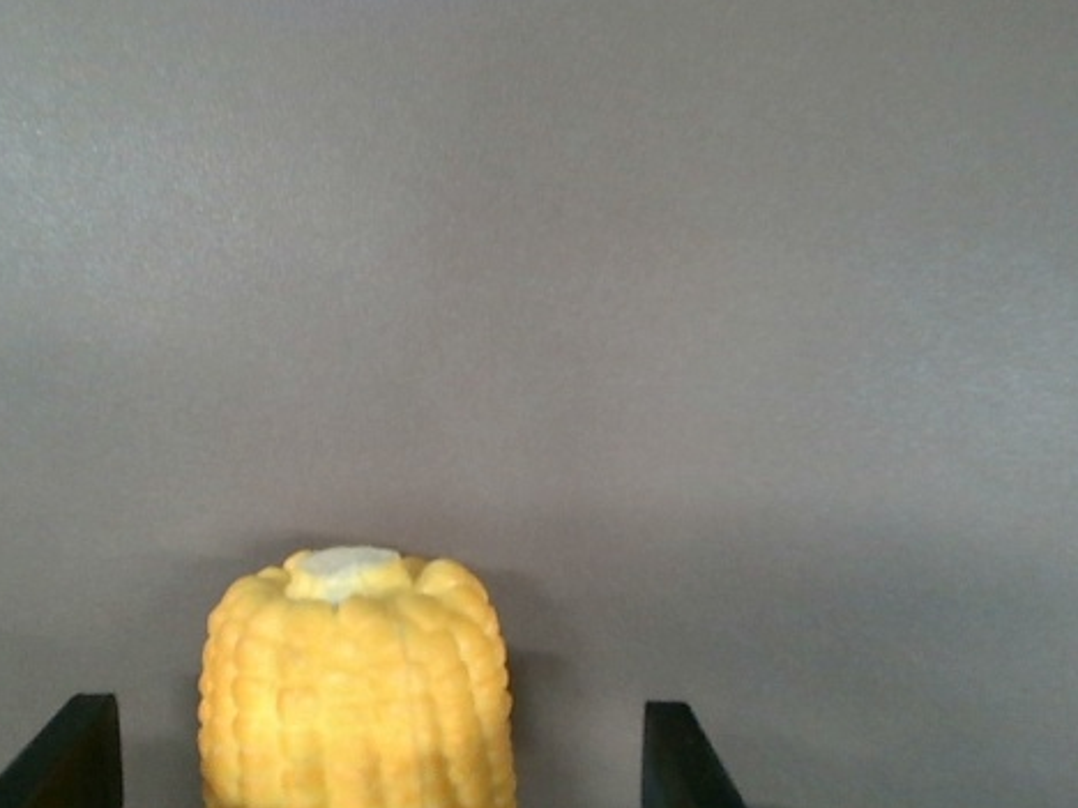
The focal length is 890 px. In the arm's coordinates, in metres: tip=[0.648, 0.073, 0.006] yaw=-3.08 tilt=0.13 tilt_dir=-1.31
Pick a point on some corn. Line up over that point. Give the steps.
Corn: at (358, 765)
Going straight down, the gripper lands at: (389, 721)
Offset right in the picture ≈ -0.002 m
Offset up in the picture ≈ 0.006 m, ignoring height (the point only appears below the landing spot because of the viewpoint)
Picture right, in the arm's axes = (cos(yaw), sin(yaw)) = (cos(-3.08), sin(-3.08)) = (-0.998, -0.062)
Picture up, in the arm's axes = (-sin(yaw), cos(yaw)) = (0.062, -0.998)
Move = offset right · picture right + offset up · picture up = -0.002 · (-0.998, -0.062) + 0.006 · (0.062, -0.998) = (0.002, -0.006) m
Goal = tip + move = (0.648, 0.073) + (0.002, -0.006) = (0.650, 0.067) m
Length of the move = √(0.002² + (-0.006)²) = 0.006 m
Already lined up (within 0.02 m)? 0.006 < 0.02, so yes
